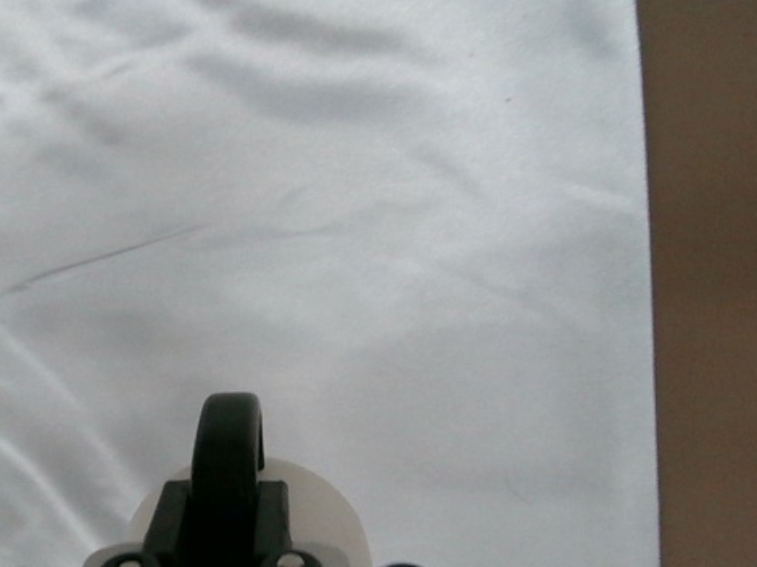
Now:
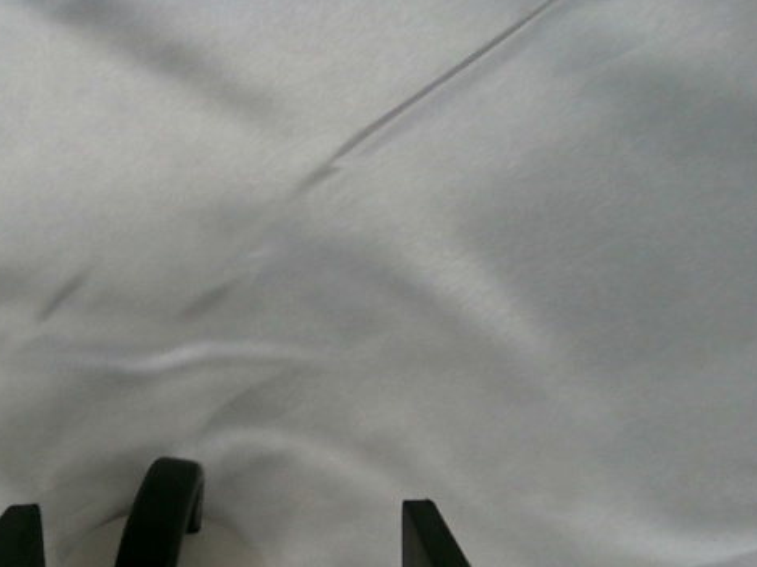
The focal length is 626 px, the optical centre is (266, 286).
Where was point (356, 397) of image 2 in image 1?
[22, 414]
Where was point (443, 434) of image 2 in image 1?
[69, 450]
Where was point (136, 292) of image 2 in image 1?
out of view
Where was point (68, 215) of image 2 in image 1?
out of view
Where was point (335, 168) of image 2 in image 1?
[27, 287]
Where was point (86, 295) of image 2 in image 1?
out of view
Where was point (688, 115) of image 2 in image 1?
[228, 324]
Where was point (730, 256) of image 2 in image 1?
hidden
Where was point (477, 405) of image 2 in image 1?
[90, 440]
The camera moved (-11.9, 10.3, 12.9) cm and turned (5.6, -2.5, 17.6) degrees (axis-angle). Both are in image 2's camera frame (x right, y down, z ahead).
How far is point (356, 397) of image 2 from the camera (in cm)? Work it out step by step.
Same point in image 1: (22, 414)
Lens distortion: small
Corrected for the turn = (22, 414) rotated by (-5.6, 2.5, -17.6) degrees = (106, 542)
Shift in x = 106 - 356 = -250 px
Pixels from centre = 106 - 266 = -160 px
Depth = (focal length * move right - pixels from centre * move ahead) / shift = (626 * (-11.9) - (-160) * 12.9) / (-250) = (-7449.4 - (-2064)) / (-250) = -5385.4 / (-250) = 21.5 cm
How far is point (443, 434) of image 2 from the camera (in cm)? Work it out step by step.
Same point in image 1: (69, 450)
Lens distortion: small
Corrected for the turn = (69, 450) rotated by (-5.6, 2.5, -17.6) degrees = (161, 564)
Shift in x = 161 - 443 = -282 px
Pixels from centre = 161 - 266 = -105 px
Depth = (focal length * move right - pixels from centre * move ahead) / shift = (626 * (-11.9) - (-105) * 12.9) / (-282) = (-7449.4 - (-1354.5)) / (-282) = -6094.9 / (-282) = 21.6 cm
